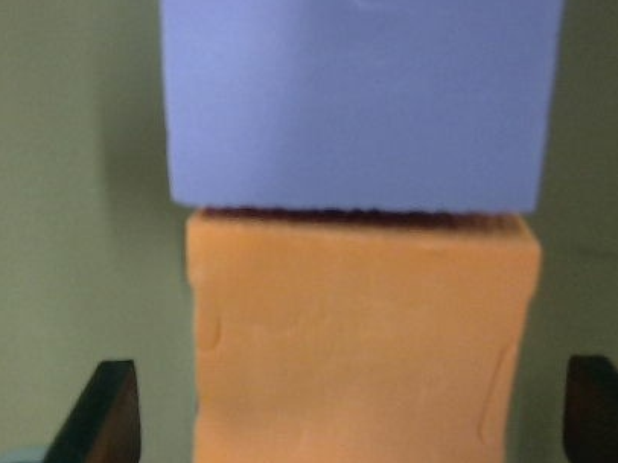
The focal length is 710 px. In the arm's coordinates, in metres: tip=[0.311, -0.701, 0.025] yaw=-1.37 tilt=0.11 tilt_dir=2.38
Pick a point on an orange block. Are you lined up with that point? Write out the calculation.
Orange block: pixel (359, 334)
Spot straight below the gripper: (351, 371)
Offset right in the image: about 0.003 m
Offset up in the image: about 0.027 m
Image right, in the arm's axes = (cos(yaw), sin(yaw)) = (cos(-1.37), sin(-1.37)) = (0.199, -0.980)
Image up, in the arm's axes = (-sin(yaw), cos(yaw)) = (0.980, 0.199)
Move = offset right * image right + offset up * image up = 0.003 * (0.199, -0.980) + 0.027 * (0.980, 0.199) = (0.027, 0.002) m
Goal = tip + move = (0.311, -0.701) + (0.027, 0.002) = (0.338, -0.699) m
Length of the move = sqrt(0.027^2 + 0.002^2) = 0.027 m
Lined up (within 0.02 m)? 0.027 >= 0.02, so no
